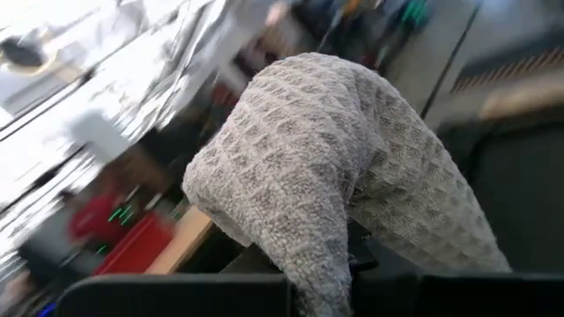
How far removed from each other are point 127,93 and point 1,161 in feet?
5.04

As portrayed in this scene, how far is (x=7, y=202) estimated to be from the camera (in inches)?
123.62

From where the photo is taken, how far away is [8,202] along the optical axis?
314.0 cm

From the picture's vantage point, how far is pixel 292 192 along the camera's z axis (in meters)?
0.07

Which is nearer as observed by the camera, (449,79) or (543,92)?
(543,92)

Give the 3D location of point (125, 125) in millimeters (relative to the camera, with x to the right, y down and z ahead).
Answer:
(-2058, -467, 3675)

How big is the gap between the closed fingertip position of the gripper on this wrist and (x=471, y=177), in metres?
0.69

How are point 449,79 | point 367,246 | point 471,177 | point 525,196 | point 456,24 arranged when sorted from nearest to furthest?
1. point 367,246
2. point 525,196
3. point 471,177
4. point 449,79
5. point 456,24

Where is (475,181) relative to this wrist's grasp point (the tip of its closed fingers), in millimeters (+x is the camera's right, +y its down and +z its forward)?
(418, 27, 524)

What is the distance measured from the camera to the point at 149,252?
58.08 inches

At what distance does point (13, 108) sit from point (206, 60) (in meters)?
2.33

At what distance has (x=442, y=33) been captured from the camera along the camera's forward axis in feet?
12.25

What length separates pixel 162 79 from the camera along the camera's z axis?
3878 millimetres

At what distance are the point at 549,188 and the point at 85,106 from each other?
432.1cm

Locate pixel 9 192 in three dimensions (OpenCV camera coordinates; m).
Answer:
(-3.074, 0.345, 3.158)

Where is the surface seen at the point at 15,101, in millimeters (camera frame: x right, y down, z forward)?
(-3127, -696, 3285)

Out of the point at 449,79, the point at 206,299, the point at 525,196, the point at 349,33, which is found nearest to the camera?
the point at 206,299

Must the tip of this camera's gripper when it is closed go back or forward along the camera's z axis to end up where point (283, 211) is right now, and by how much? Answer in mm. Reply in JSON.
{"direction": "back", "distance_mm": 42}

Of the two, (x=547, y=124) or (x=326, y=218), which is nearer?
(x=326, y=218)

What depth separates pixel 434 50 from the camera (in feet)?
11.50

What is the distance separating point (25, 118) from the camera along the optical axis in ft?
10.81

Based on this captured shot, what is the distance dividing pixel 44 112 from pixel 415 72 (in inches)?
177.35

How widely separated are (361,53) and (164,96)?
3.08 metres

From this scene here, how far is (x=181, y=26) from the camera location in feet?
13.10

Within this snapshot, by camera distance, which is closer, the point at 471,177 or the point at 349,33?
the point at 471,177

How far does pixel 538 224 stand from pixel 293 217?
0.60 m

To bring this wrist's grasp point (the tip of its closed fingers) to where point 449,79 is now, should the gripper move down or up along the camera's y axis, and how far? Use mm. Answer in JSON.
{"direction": "up", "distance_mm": 798}
